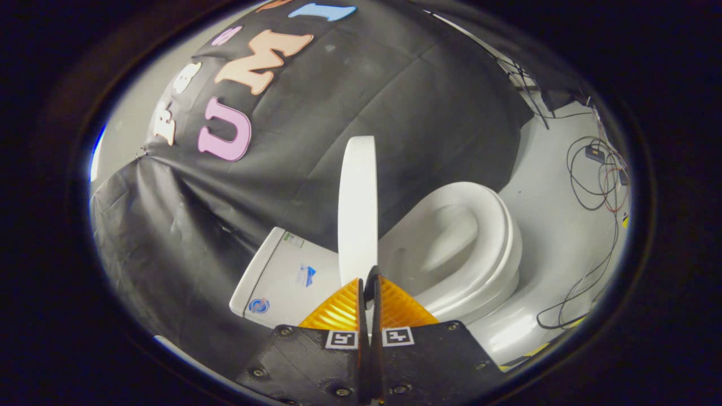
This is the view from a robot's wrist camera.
What's the depth of the surface at (276, 214) in this frame, in millimeters?
784 millimetres

Distance, the surface at (469, 132) to the surface at (276, 214), in millimeters?
918 millimetres

Estimate the true distance between the surface at (215, 232) and the surface at (284, 217). (in millimeters)
367 millimetres

Compute the depth of the surface at (353, 239) in camera coordinates. (in millimeters)
152 millimetres

Depth to the surface at (215, 232), please. (in millimeters)
644 millimetres

what depth is the surface at (284, 217) at
(in millimeters)
797 millimetres

Depth of the surface at (469, 132) from the viewer, in millimeters?
579 millimetres

